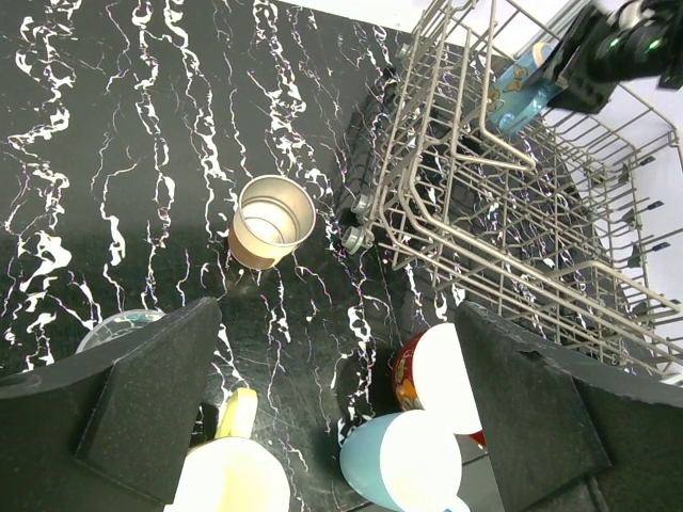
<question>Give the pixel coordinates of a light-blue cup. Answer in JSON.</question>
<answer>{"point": [411, 464]}</answer>
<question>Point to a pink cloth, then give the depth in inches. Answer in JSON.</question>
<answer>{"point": null, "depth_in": null}</answer>
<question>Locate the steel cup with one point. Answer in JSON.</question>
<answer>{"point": [273, 221]}</answer>
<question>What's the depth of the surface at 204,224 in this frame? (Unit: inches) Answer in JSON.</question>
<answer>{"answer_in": 18}</answer>
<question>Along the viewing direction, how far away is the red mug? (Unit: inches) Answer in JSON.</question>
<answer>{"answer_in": 17}</answer>
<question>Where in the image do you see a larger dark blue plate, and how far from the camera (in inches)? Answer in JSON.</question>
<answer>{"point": null, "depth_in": null}</answer>
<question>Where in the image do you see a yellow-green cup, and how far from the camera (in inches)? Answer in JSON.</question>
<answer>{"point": [229, 485], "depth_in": 11}</answer>
